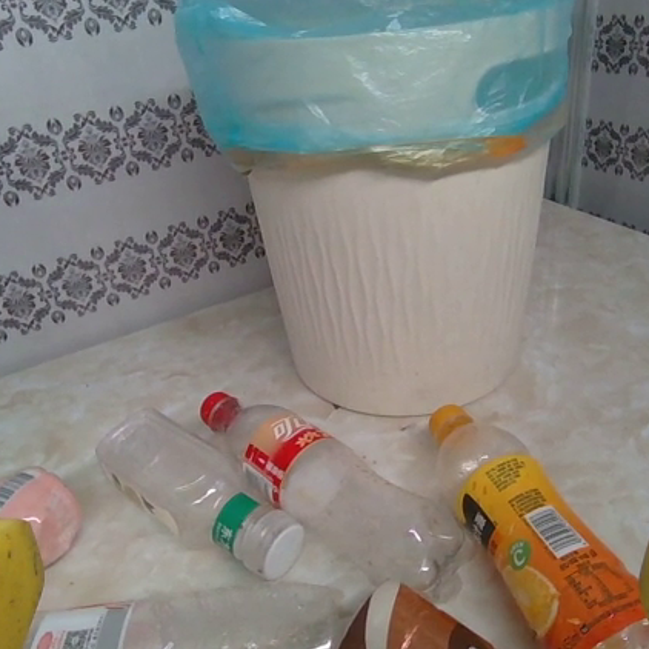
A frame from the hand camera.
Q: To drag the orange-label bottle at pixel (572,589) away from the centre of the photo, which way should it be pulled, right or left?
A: right
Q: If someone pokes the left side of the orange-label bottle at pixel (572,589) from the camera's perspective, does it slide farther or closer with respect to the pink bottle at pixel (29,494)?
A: farther
